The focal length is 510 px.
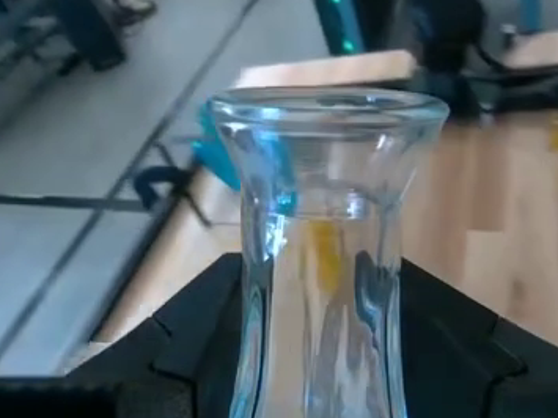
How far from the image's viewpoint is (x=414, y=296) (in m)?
0.086

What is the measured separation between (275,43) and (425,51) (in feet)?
8.271

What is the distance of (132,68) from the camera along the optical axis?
3.466 metres

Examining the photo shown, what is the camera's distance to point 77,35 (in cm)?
345.8

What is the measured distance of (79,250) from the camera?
2.224 metres

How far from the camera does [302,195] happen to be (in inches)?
3.84

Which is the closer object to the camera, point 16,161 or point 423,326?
point 423,326

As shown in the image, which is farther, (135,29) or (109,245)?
(135,29)

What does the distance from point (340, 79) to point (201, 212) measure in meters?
0.330

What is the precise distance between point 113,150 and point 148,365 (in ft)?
9.397

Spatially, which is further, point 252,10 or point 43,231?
point 252,10

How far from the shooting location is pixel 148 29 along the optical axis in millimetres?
3882

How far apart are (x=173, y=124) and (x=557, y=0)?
6.356 ft

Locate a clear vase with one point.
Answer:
(327, 272)

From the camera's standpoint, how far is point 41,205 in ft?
8.560

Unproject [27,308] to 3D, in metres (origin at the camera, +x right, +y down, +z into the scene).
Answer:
(-1.029, 0.407, 2.066)

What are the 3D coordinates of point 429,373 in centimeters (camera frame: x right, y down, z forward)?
(2.3, 2.5, 8.0)

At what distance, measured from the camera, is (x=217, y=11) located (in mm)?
3676
